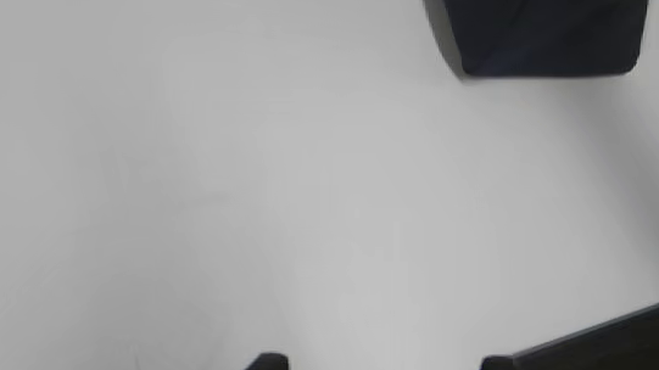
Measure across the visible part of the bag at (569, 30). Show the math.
True size ≈ 13.8 cm
Edges: (452, 30), (642, 30)
Apparent size = 642 - 452 = 190 px
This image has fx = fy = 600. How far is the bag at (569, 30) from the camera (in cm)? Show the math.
Distance = focal length * true size / apparent size = 600 * 13.8 / 190 = 43.6 cm
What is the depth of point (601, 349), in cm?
124.1
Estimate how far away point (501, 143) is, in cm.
44.3
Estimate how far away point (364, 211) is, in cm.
41.3
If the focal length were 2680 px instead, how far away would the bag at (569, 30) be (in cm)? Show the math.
Distance = focal length * true size / apparent size = 2680 * 13.8 / 190 = 194.7 cm
